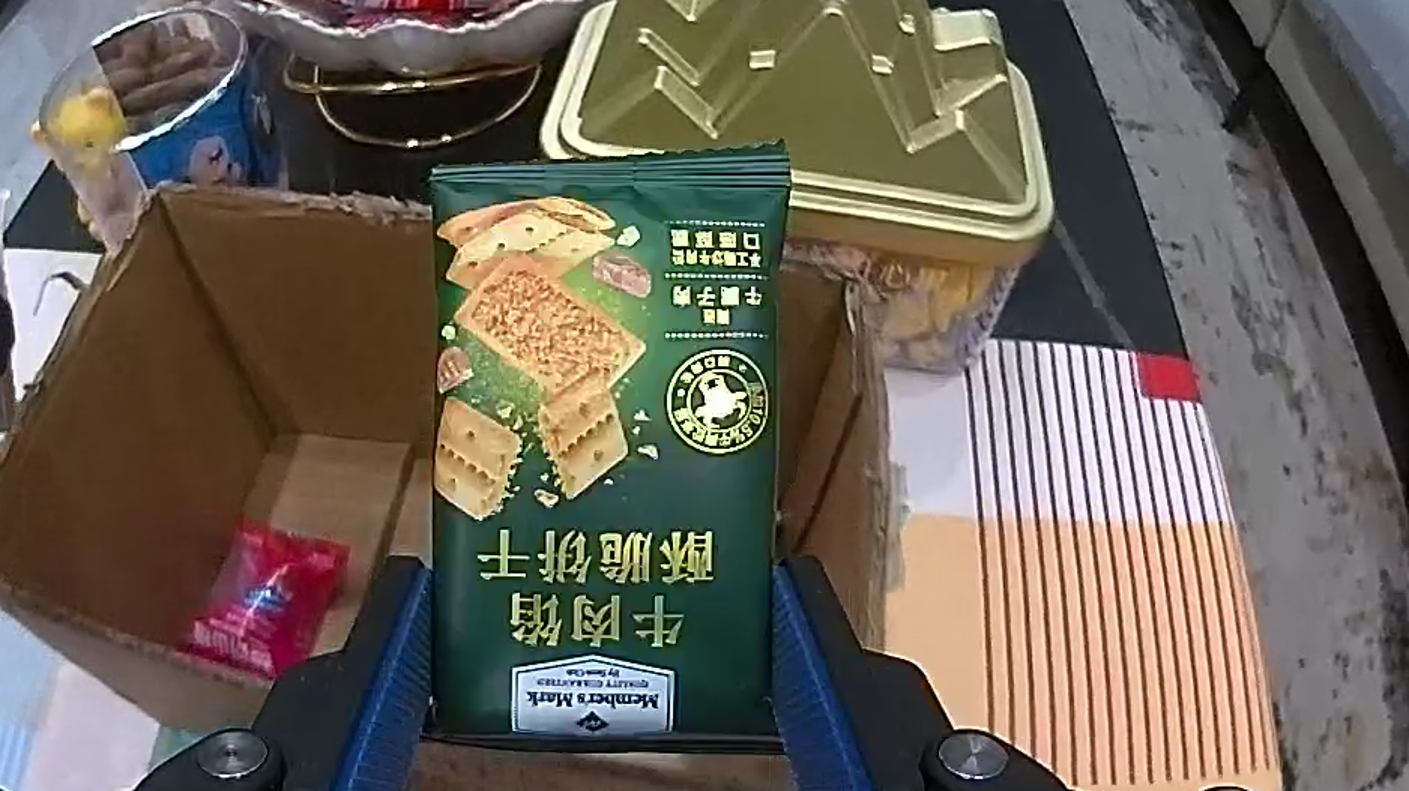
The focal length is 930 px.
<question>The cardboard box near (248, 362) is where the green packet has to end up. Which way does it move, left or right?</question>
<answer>left</answer>
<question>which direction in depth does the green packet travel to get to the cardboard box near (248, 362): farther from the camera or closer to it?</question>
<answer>farther</answer>
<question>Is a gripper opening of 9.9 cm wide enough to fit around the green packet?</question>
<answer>yep</answer>
